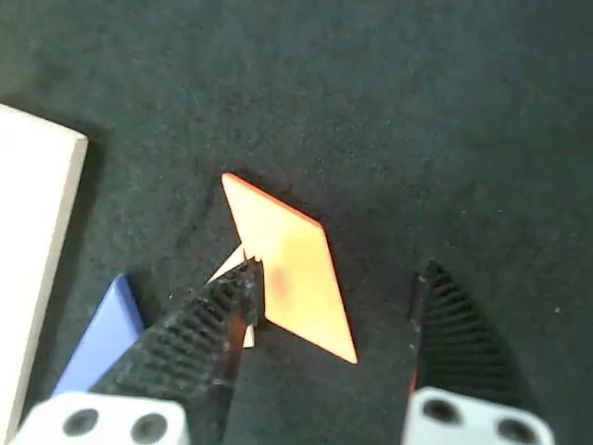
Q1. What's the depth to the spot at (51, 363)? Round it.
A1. 0.15 metres

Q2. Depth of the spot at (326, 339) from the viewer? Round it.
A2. 0.14 metres

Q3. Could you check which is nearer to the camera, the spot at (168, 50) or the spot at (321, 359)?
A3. the spot at (168, 50)

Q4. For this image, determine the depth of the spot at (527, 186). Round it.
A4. 0.14 metres

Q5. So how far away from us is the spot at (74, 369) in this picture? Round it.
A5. 0.14 metres

